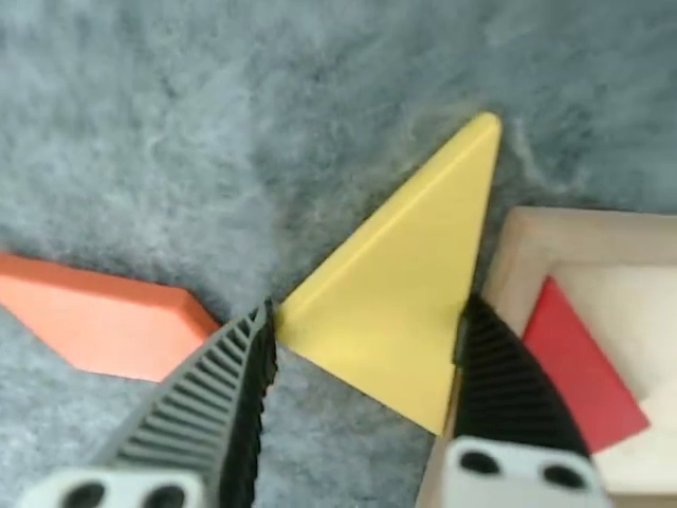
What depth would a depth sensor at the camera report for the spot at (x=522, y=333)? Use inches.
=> 4.2 inches
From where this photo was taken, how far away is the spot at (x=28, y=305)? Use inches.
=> 4.2 inches
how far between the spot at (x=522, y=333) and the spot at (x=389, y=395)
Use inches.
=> 1.4 inches
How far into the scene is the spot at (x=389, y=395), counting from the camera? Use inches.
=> 4.8 inches
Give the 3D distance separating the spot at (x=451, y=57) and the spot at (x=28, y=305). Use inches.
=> 4.0 inches
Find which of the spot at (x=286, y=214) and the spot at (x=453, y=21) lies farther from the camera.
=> the spot at (x=286, y=214)
